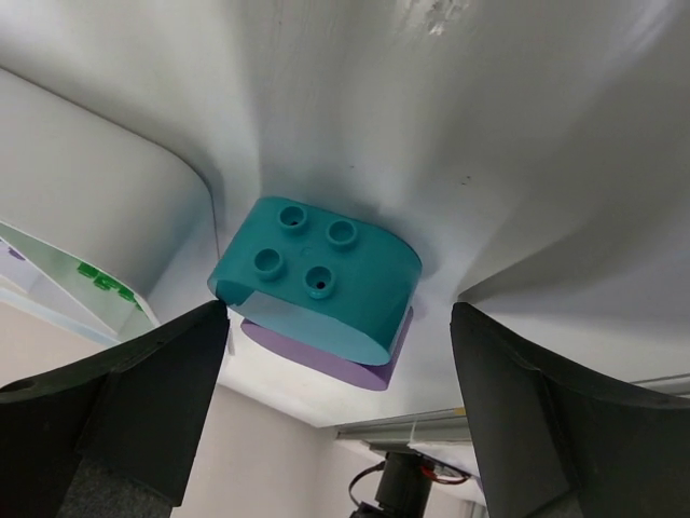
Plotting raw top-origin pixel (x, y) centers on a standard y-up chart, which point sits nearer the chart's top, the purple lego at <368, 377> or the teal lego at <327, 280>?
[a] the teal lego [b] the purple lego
b
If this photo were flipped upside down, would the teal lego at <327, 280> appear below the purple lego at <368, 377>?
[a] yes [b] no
a
